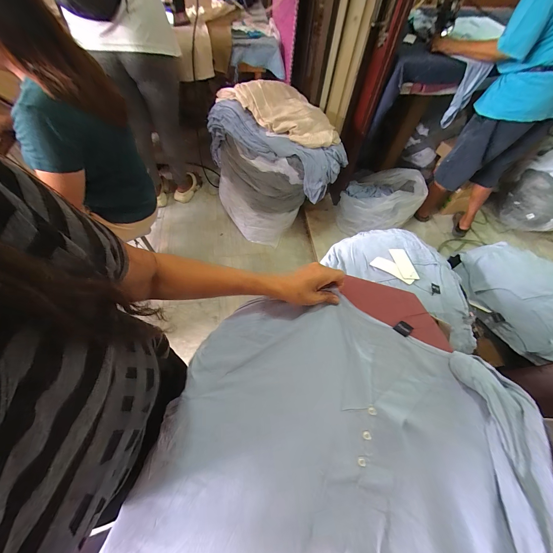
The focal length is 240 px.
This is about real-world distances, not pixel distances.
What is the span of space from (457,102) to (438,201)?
22.02 inches

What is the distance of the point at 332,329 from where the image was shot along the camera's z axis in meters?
0.413

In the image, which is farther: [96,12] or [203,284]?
[96,12]

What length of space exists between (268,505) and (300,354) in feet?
0.622

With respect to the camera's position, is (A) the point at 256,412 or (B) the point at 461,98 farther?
(B) the point at 461,98

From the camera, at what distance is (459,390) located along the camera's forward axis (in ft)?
1.189

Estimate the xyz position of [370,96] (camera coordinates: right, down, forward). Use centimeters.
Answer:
(45.2, -86.3, 116.3)

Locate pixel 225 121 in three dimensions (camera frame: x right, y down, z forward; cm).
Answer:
(-23.7, -72.4, 113.2)

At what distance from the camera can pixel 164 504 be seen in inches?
12.04

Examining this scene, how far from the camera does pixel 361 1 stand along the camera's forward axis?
0.989 meters

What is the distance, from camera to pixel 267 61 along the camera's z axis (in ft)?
4.285

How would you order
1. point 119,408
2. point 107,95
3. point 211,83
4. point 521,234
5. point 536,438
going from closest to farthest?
point 119,408 → point 536,438 → point 107,95 → point 211,83 → point 521,234

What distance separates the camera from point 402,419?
0.343 meters

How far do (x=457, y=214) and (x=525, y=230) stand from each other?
16.93 inches

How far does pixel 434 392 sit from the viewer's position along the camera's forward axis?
1.186ft

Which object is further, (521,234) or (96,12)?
(521,234)

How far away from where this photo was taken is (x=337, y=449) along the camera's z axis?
330 mm

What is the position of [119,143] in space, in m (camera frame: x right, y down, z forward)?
(-0.474, -0.401, 0.734)

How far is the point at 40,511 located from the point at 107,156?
87.8 centimetres

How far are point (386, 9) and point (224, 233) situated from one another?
127.9 cm

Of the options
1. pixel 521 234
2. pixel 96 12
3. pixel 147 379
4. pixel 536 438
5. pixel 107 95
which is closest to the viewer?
pixel 147 379

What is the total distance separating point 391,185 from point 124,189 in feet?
5.154

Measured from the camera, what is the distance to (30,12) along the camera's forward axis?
1.707ft
